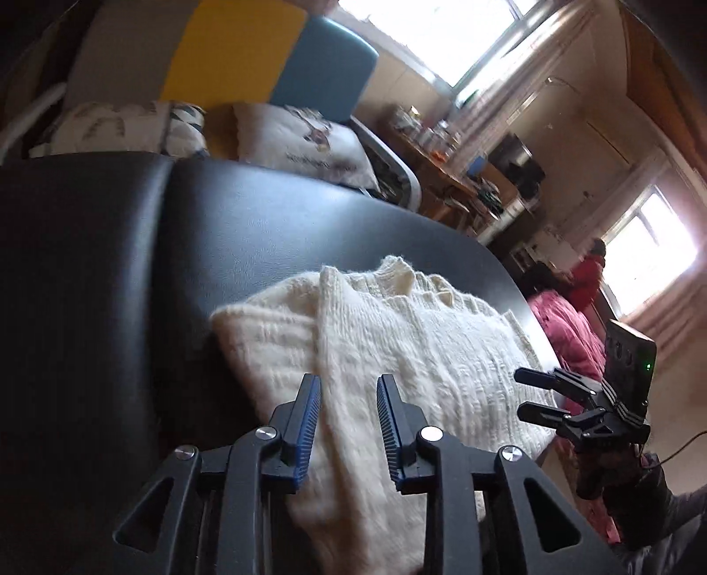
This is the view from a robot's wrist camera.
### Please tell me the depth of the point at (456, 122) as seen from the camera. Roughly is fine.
53 inches from the camera.

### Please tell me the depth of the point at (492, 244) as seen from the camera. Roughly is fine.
100 inches from the camera.

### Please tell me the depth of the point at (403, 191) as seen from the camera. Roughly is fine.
32 inches from the camera.

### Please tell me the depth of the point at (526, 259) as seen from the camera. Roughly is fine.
91 inches from the camera.

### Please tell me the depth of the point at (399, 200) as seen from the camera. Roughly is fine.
33 inches from the camera.

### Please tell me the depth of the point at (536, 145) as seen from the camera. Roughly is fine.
74 inches from the camera.

